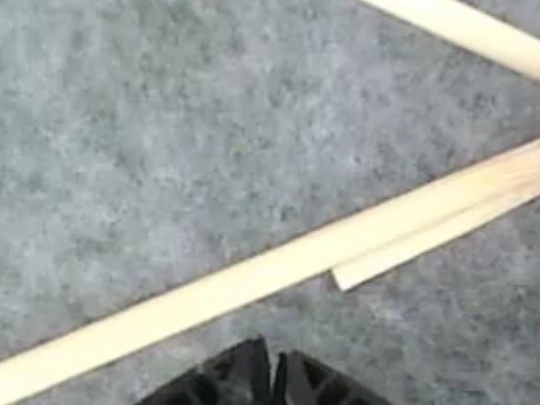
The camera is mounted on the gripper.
camera depth of the point at (x=534, y=71):
6 inches
depth of the point at (x=136, y=152):
5 inches
the point at (x=106, y=77) depth value:
5 inches
distance camera to the point at (x=329, y=318):
6 inches
the point at (x=283, y=119) distance from viewpoint:
6 inches
measured depth of the point at (x=509, y=325):
6 inches
